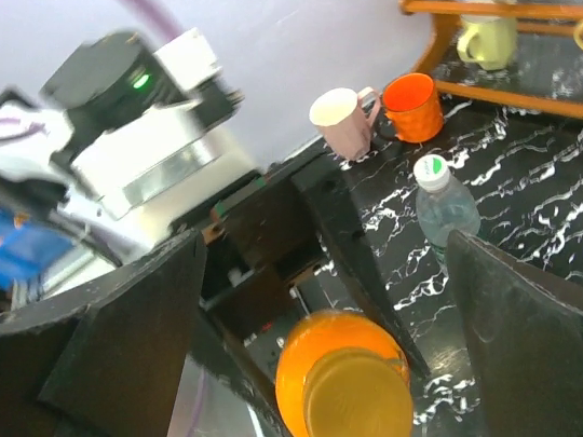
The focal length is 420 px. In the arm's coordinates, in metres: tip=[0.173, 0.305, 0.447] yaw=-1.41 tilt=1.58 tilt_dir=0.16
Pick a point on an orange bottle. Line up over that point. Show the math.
Orange bottle: at (342, 371)
Spot straight below the gripper: (392, 323)
Gap right in the image ~ -0.008 m
Gap up in the image ~ -0.034 m
Image right, in the arm's axes = (cos(yaw), sin(yaw)) = (cos(-1.41), sin(-1.41)) = (0.160, -0.987)
Image up, in the arm's axes = (-sin(yaw), cos(yaw)) = (0.987, 0.160)
Move = gap right * image right + gap up * image up = -0.008 * (0.160, -0.987) + (-0.034) * (0.987, 0.160) = (-0.035, 0.002) m
New position = tip + move = (0.173, 0.305) + (-0.035, 0.002) = (0.138, 0.307) m
Distance to move = sqrt((-0.035)**2 + 0.002**2) = 0.035 m
Lined up before moving (within 0.02 m)? 0.035 >= 0.02, so no
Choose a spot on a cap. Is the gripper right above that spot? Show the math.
Cap: at (432, 172)
Spot straight below the gripper: (392, 323)
Gap right in the image ~ 0.023 m
Gap up in the image ~ 0.185 m
Image right, in the arm's axes = (cos(yaw), sin(yaw)) = (cos(-1.41), sin(-1.41)) = (0.160, -0.987)
Image up, in the arm's axes = (-sin(yaw), cos(yaw)) = (0.987, 0.160)
Move = gap right * image right + gap up * image up = 0.023 * (0.160, -0.987) + 0.185 * (0.987, 0.160) = (0.186, 0.007) m
New position = tip + move = (0.173, 0.305) + (0.186, 0.007) = (0.359, 0.312) m
Distance to move = sqrt(0.186**2 + 0.007**2) = 0.186 m
Lined up (within 0.02 m)? 0.186 >= 0.02, so no
